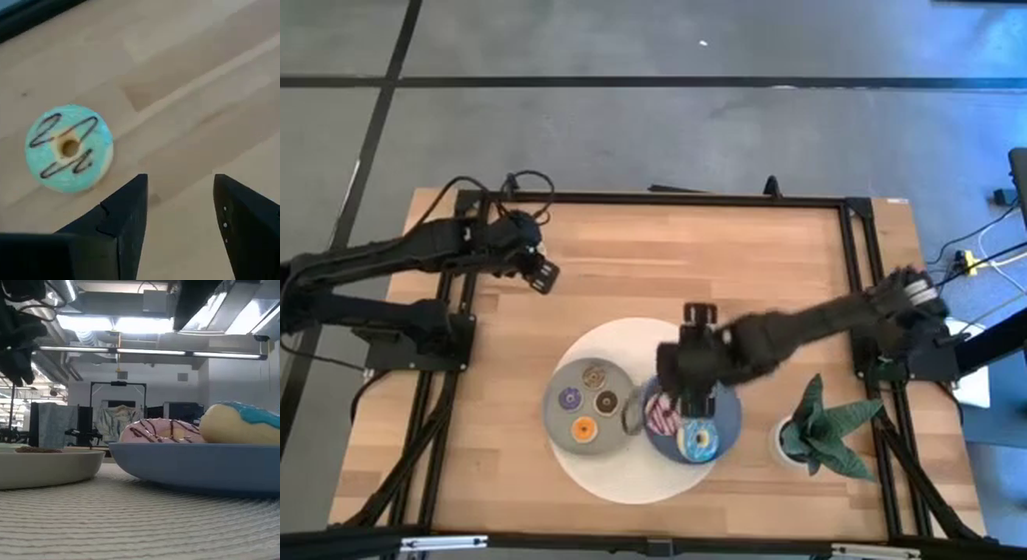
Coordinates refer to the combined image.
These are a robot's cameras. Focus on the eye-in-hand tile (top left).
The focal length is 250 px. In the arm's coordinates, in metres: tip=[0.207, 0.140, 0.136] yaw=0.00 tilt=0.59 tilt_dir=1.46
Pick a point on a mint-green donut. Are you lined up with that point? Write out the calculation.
Mint-green donut: at (69, 148)
Going straight down, the gripper lands at: (153, 195)
Error right in the image: about -0.078 m
Error up in the image: about 0.042 m
Image right, in the arm's axes = (cos(yaw), sin(yaw)) = (cos(0.00), sin(0.00)) = (1.000, 0.000)
Image up, in the arm's axes = (-sin(yaw), cos(yaw)) = (0.000, 1.000)
Move = error right * image right + error up * image up = -0.078 * (1.000, 0.000) + 0.042 * (0.000, 1.000) = (-0.078, 0.042) m
Goal = tip + move = (0.207, 0.140) + (-0.078, 0.042) = (0.129, 0.182) m
Distance to move = sqrt((-0.078)^2 + 0.042^2) = 0.089 m
Lined up (within 0.02 m)? 0.089 >= 0.02, so no
